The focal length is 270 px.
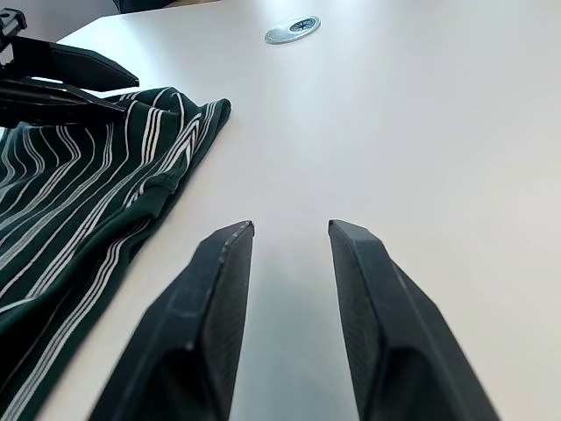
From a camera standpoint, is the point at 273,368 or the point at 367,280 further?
the point at 273,368

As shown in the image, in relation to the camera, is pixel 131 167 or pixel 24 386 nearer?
pixel 24 386

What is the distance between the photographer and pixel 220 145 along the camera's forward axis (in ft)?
0.629

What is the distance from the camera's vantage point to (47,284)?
5.68 inches

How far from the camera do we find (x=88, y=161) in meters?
0.205

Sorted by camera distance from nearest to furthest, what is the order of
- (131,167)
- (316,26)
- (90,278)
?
(90,278) → (131,167) → (316,26)

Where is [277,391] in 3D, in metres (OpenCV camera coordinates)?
(-0.003, 0.055, 0.087)

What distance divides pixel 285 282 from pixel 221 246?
0.045 m

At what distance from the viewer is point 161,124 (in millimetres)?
196

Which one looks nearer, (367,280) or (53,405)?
(367,280)

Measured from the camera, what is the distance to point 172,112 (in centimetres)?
19.9

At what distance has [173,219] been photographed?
155 millimetres

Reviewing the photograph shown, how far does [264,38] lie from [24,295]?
0.317 meters

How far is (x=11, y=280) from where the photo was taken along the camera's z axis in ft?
0.481

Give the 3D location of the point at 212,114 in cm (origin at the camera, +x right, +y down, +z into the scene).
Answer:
(-5.5, -8.3, 20.1)

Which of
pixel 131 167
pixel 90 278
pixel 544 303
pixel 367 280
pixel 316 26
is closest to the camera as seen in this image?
pixel 367 280

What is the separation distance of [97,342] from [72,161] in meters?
0.160

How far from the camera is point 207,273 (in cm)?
6.4

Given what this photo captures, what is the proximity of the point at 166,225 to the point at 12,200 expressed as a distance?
0.150 metres

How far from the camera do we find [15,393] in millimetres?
107

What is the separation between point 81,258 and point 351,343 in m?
0.140

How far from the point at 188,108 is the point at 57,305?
0.504 feet

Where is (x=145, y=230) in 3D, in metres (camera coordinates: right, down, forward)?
(-0.079, 0.004, 0.150)
